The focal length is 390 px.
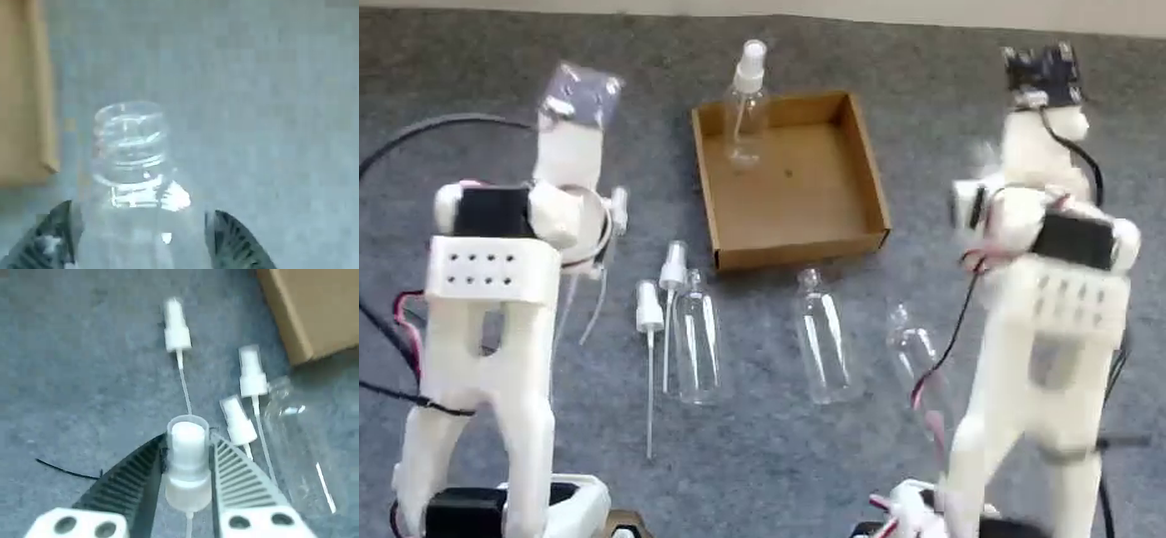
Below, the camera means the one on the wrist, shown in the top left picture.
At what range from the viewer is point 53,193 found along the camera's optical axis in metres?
0.258

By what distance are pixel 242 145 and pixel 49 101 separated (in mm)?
147

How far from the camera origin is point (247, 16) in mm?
323

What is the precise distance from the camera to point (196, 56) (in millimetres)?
305

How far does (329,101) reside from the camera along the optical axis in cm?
32.8

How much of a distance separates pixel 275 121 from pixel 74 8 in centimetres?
17.7

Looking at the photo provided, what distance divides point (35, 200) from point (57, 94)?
3.02 inches

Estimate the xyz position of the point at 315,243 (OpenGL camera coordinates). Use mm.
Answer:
(102, -82, -297)

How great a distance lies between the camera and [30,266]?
0.090 meters

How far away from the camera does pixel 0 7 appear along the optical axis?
0.273 m

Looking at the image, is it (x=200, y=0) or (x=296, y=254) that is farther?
(x=200, y=0)

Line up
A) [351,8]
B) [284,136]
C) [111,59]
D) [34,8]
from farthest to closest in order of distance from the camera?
[351,8] > [284,136] > [111,59] > [34,8]

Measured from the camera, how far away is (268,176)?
29.9cm

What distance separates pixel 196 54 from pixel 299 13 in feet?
0.330

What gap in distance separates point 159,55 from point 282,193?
14.0 cm

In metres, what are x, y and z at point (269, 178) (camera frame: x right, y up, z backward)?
(0.068, -0.033, -0.299)

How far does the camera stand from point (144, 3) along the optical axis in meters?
0.302

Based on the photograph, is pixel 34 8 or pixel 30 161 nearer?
pixel 34 8

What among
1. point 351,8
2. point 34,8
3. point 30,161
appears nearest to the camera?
point 34,8

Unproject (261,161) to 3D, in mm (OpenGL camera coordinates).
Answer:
(63, -21, -300)

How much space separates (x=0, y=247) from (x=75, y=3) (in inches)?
7.10

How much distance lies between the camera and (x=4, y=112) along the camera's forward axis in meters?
0.261

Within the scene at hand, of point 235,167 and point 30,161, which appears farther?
point 235,167
